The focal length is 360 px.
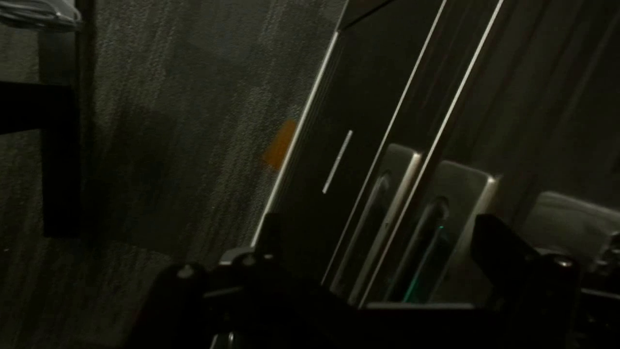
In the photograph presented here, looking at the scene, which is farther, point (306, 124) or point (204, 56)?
point (204, 56)

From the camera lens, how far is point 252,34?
2.941 feet

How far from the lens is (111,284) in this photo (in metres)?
0.968

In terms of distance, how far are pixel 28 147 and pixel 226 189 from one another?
0.470 meters

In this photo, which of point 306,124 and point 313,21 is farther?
point 313,21

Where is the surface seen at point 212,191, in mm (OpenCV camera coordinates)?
(-271, 42, 971)

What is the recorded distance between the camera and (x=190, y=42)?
2.848ft

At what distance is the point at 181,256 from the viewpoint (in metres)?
0.993

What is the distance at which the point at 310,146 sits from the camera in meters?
0.679

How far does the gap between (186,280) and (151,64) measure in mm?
887

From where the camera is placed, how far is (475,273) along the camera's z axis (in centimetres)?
21.0

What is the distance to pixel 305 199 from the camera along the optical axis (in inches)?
23.16

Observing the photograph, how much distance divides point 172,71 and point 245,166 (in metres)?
0.298

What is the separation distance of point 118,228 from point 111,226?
0.018 meters

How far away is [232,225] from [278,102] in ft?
1.202

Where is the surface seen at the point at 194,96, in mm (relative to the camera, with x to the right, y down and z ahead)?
(-296, -202, 902)

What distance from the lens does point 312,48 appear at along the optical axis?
941 millimetres

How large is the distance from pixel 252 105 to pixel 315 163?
1.329 ft

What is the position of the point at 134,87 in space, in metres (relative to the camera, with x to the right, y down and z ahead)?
(-0.430, -0.215, 0.864)

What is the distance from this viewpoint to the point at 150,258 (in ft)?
3.201

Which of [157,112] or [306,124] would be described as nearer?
[306,124]
